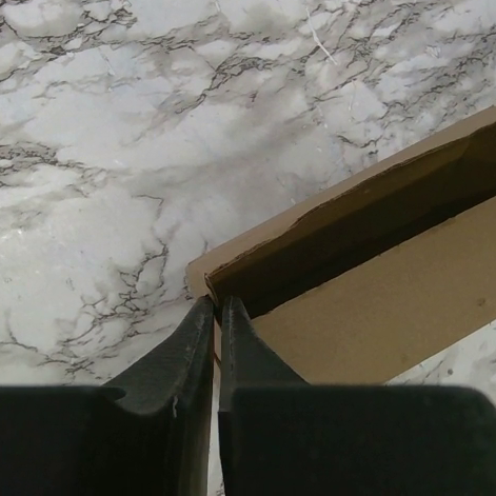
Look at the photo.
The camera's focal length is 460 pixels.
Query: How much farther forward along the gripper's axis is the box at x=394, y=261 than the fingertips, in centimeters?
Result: 3.4 cm
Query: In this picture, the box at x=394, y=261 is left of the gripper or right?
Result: right
